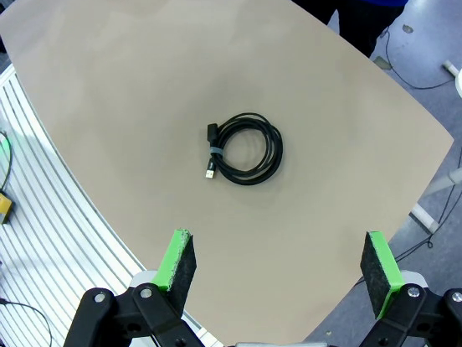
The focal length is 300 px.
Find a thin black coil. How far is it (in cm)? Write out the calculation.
Location: (272, 152)
Edges: (209, 148), (282, 149)
Size in the image = sqrt((282 - 209)**2 + (149 - 148)**2) = 73 px
True size ~ 12.4 cm
Distance from the camera = focal length * true size / size in the image = 300 * 12.4 / 73 = 51.0 cm
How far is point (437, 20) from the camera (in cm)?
189.2
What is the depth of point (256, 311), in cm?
45.3
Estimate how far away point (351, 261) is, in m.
0.488
